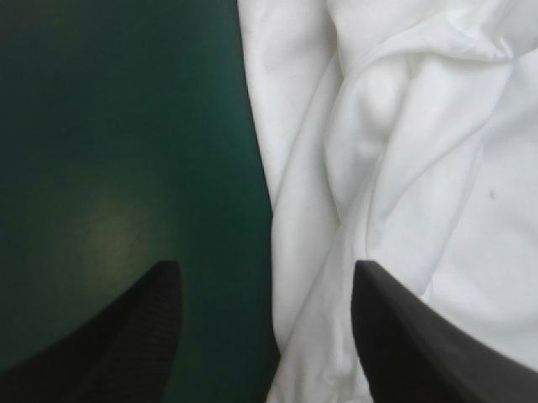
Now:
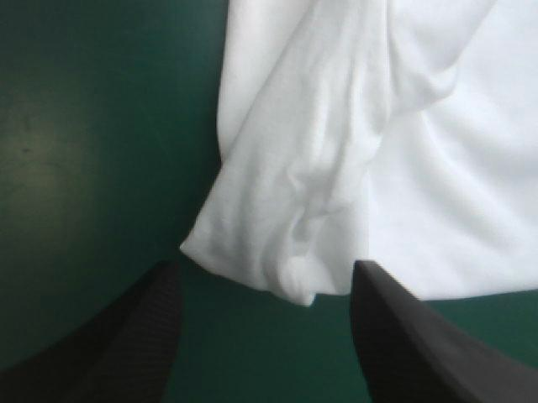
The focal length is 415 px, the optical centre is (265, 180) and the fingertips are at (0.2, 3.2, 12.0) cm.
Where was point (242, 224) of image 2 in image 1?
out of view
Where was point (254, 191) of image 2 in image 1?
[303, 385]
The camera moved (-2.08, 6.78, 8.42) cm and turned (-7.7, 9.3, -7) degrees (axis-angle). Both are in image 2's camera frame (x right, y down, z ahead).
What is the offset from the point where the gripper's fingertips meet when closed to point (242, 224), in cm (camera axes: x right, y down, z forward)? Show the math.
Same point in image 1: out of view, so can't triangulate
Depth ≈ 15.3 cm
Right of the camera = (x − centre x) × depth ÷ focal length = (242 − 265) × 15.3 ÷ 415 = -0.8 cm
Down from the camera = (y − centre y) × depth ÷ focal length = (224 − 180) × 15.3 ÷ 415 = 1.6 cm
Offset = (right, down, depth) − fingertips = (-0.8, 1.6, 15.3) − (0.2, 3.2, 12.0) = (-1.0, -1.6, 3.3) cm
Between the fingers? no
